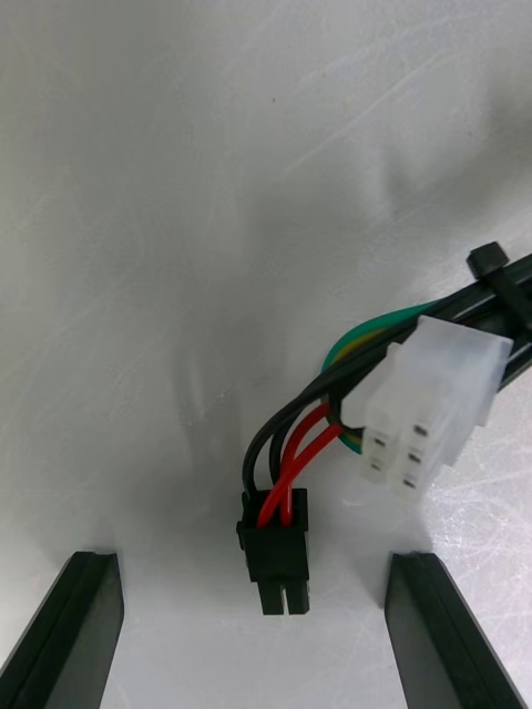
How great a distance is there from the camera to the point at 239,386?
0.296ft

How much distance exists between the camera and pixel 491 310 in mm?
62

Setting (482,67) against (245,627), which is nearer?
(482,67)

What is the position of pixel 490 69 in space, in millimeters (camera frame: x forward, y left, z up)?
(73, -39, 49)

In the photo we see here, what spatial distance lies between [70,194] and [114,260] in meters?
0.014

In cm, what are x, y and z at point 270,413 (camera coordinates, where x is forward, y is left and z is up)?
(9.1, -0.2, -1.2)

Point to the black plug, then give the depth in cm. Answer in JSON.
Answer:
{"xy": [274, 554], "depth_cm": 8.9}

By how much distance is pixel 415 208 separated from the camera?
0.080 m

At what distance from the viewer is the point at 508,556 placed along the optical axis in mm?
100

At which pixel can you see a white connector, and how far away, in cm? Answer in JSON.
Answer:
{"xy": [428, 404], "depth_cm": 4.7}

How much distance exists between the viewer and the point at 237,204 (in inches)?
3.17

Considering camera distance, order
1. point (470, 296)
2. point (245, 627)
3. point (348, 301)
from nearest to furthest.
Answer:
1. point (470, 296)
2. point (348, 301)
3. point (245, 627)

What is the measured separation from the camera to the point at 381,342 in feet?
0.226

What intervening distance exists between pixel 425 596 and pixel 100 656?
0.073 meters

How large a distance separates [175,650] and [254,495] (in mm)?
54

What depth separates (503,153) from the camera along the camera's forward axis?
0.251ft

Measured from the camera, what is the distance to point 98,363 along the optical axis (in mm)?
90

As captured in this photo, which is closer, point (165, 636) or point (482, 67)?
point (482, 67)

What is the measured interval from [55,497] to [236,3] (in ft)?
0.341
